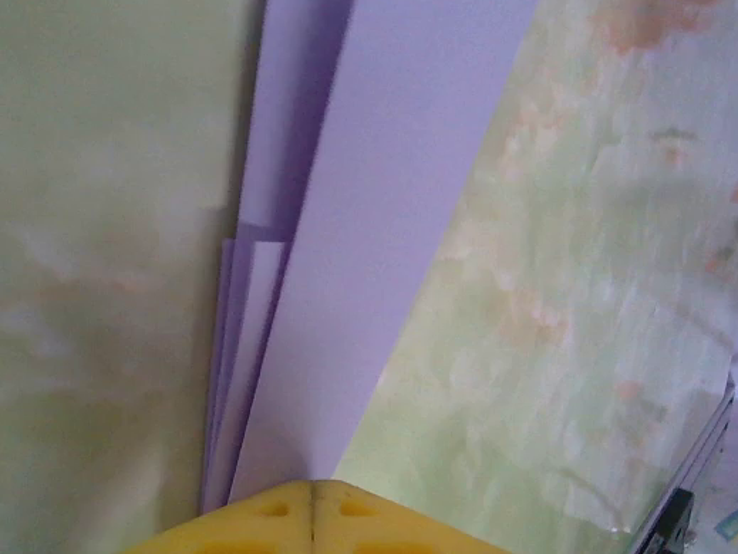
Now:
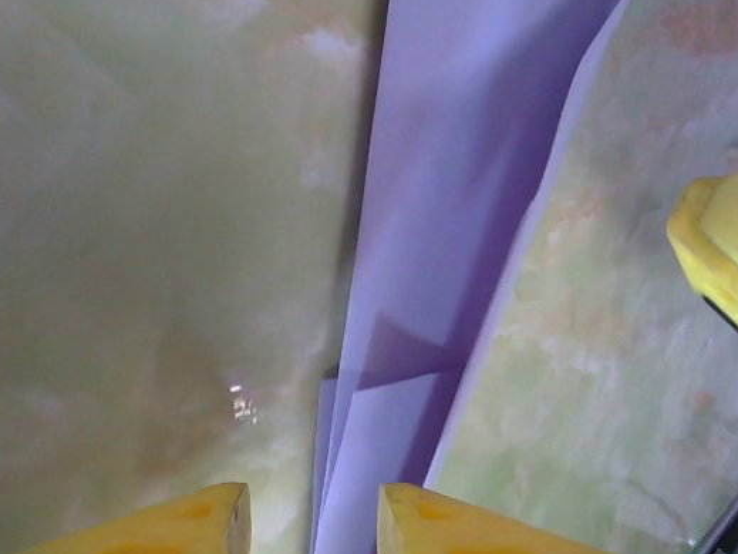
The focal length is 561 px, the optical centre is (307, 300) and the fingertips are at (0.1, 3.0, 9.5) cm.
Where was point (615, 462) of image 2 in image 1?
[568, 436]
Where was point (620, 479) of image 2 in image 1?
[571, 457]
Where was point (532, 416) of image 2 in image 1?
[487, 368]
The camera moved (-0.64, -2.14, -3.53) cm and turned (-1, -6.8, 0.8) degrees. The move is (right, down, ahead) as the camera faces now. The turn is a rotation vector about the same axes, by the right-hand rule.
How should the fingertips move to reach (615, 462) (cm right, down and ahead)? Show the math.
In image 1: (568, 436)
Lens distortion: small
With the camera's turn undone = (568, 436) rotated by (1, 6.8, -0.8) degrees = (655, 430)
Disparity in x = 655 − 615 = 40 px
Pixels from centre = 655 − 307 = 348 px
Depth = (focal length × move right − pixels from centre × move ahead) ÷ disparity = (561 × (-0.64) − 348 × (-3.53)) ÷ 40 = (-359.04 − (-1228.44)) ÷ 40 = 869.4 ÷ 40 = 21.7 cm
Right of the camera ≈ 12.0 cm
Down from the camera ≈ 6.4 cm
From the fingertips = (right, down, depth) − fingertips = (12.0, 6.4, 21.7) − (0.1, 3.0, 9.5) = (11.9, 3.4, 12.2) cm
Would the fingertips close on that exact spot? no
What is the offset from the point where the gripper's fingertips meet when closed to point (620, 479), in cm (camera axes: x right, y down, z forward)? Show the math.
In image 1: (571, 457)
Lens distortion: small
With the camera's turn undone = (571, 457) rotated by (1, 6.8, -0.8) degrees = (658, 452)
Disparity in x = 658 − 620 = 38 px
Pixels from centre = 658 − 307 = 351 px
Depth = (focal length × move right − pixels from centre × move ahead) ÷ disparity = (561 × (-0.64) − 351 × (-3.53)) ÷ 38 = (-359.04 − (-1239.03)) ÷ 38 = 879.99 ÷ 38 = 23.2 cm
Right of the camera ≈ 13.1 cm
Down from the camera ≈ 7.5 cm
From the fingertips = (right, down, depth) − fingertips = (13.1, 7.5, 23.2) − (0.1, 3.0, 9.5) = (13.0, 4.5, 13.7) cm
Would the fingertips close on that exact spot? no
